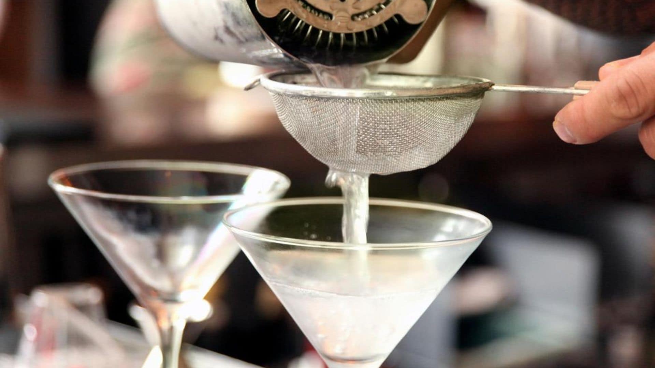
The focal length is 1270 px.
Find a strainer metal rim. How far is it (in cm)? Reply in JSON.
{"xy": [376, 91], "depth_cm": 48.9}
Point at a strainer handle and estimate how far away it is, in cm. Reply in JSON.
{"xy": [572, 91], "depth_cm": 47.6}
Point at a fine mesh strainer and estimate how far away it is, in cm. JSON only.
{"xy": [382, 117], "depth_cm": 50.4}
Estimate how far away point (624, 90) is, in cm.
46.4
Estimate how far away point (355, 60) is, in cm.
50.8
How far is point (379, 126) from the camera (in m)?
0.51
